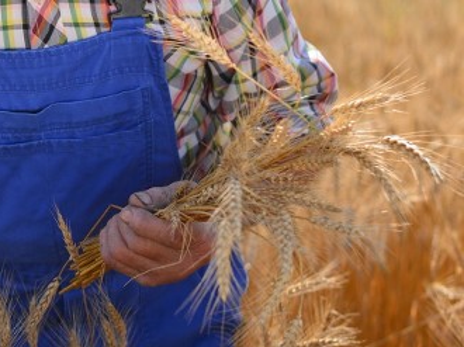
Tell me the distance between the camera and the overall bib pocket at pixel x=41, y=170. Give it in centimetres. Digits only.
189
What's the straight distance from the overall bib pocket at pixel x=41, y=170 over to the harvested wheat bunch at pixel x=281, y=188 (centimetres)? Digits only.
30
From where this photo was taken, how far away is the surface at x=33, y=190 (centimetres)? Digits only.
189
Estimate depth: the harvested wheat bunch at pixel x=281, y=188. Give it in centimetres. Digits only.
170
